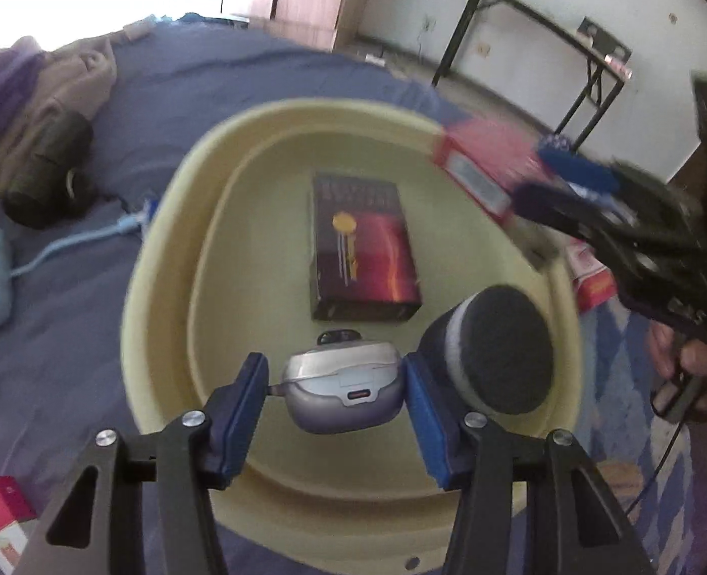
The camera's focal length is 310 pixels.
Tell me how far into the scene the spot at [358, 499] sits, measured from the camera. In inches, please. Tell me briefly. -> Close to 4.6 inches.
Need the farther of the spot at [240, 72] and the spot at [294, 300] from the camera. Answer in a sentence. -> The spot at [240, 72] is deeper.
Find the depth of the spot at [371, 163]. In inches, please. Answer in a sentence. -> Its depth is about 8.2 inches.
How far back from the lens is the spot at [256, 89], in inches? Tell me briefly. -> Around 9.2 inches.
How far apart, point to point, are the spot at [294, 300] and the spot at [371, 163], in inches? Answer in a sentence. -> The distance is about 4.6 inches.
What distance separates the spot at [81, 219] from the camera, in inches? Tell me briefly. -> Maybe 5.7 inches.
From the spot at [81, 219], how far is the spot at [365, 352], in inches? Tell me briefly. -> Roughly 7.9 inches in a straight line.
How far apart, point to point, are the spot at [240, 72] and the spot at [358, 499], in inches? Answer in a sentence. -> I'd say 13.9 inches.
